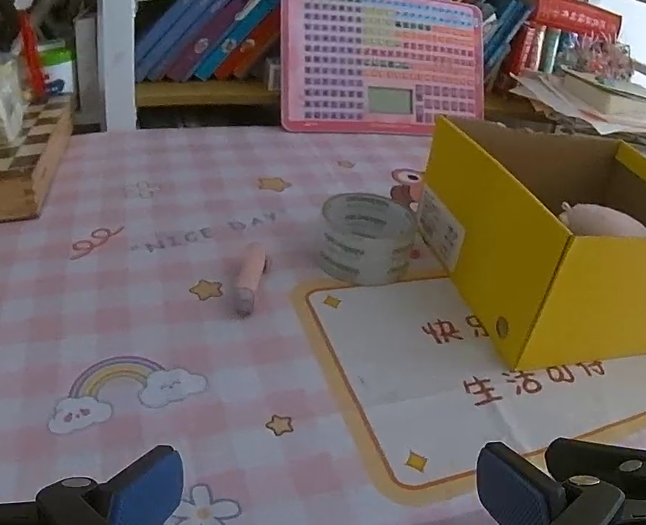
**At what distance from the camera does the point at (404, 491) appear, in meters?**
0.287 m

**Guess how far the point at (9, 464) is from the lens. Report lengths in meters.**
0.265 m

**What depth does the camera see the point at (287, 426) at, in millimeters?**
319 mm

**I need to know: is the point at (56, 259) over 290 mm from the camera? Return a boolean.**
True

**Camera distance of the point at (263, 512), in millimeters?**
267 mm

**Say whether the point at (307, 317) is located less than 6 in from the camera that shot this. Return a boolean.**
False

